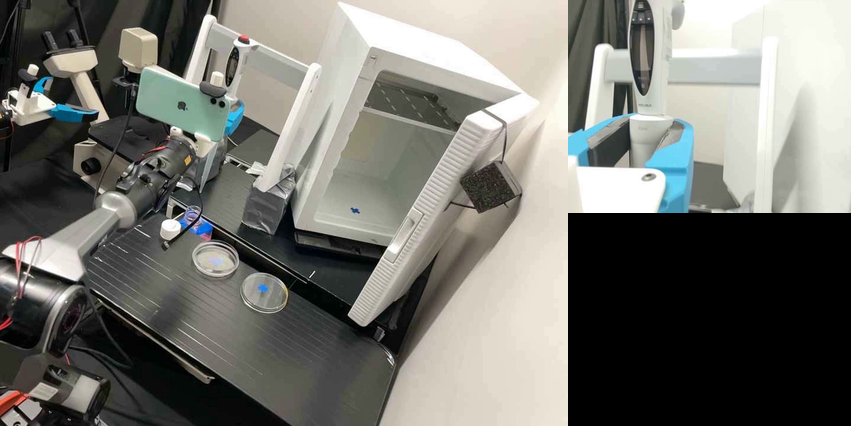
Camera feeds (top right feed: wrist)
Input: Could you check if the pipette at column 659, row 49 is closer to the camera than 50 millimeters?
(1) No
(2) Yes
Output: 1
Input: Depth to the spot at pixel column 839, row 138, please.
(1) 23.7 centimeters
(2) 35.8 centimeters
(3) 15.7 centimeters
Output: 1
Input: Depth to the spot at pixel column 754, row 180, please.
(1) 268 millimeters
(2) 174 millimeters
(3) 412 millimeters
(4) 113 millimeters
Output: 3
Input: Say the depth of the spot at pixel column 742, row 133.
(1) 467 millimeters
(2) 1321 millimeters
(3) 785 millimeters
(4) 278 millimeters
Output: 1
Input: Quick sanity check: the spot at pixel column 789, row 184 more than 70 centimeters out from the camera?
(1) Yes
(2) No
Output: 2
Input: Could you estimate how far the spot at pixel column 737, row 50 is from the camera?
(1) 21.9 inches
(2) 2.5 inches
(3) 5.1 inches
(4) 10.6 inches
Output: 4
